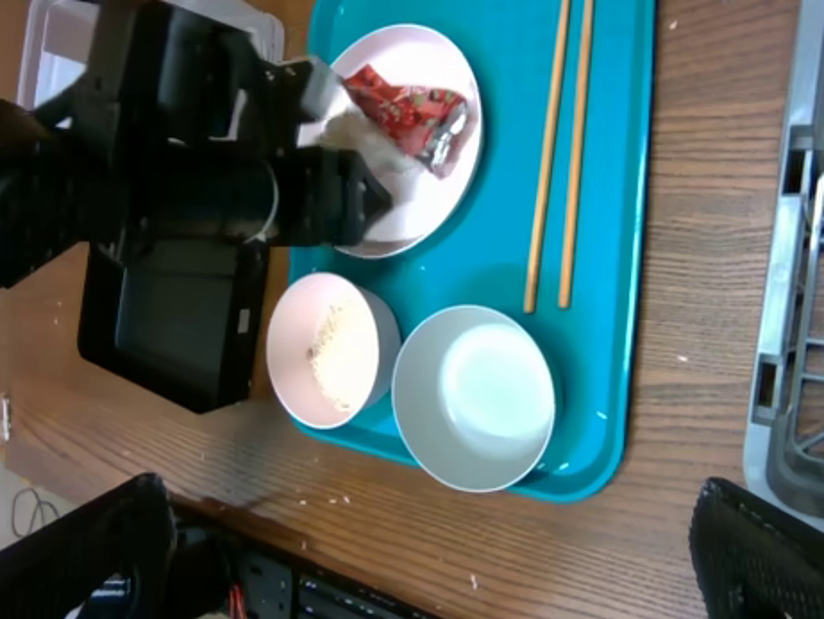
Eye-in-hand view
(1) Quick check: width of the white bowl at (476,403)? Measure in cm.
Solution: 11.1 centimetres
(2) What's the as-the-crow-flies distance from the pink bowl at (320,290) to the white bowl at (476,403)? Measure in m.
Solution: 0.161 metres
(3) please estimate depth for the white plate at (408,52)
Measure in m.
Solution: 0.459 metres
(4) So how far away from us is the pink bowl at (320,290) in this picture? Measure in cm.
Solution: 48.2 centimetres
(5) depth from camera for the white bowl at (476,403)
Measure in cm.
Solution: 41.9 centimetres
